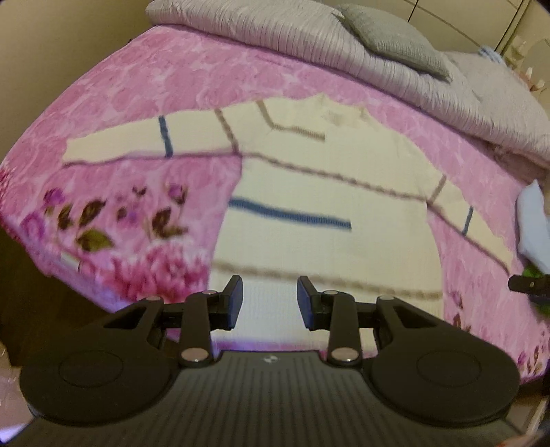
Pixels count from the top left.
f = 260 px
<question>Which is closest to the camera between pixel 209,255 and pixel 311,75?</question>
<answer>pixel 209,255</answer>
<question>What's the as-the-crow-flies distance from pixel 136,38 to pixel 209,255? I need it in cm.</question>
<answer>92 centimeters</answer>
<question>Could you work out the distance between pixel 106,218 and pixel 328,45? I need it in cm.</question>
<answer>80 centimeters</answer>
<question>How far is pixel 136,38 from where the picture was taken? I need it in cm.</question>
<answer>71 centimeters</answer>
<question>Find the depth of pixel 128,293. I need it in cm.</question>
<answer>35 centimeters</answer>
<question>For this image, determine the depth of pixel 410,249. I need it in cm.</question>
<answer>46 centimeters</answer>
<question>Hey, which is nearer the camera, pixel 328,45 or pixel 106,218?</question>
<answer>pixel 106,218</answer>
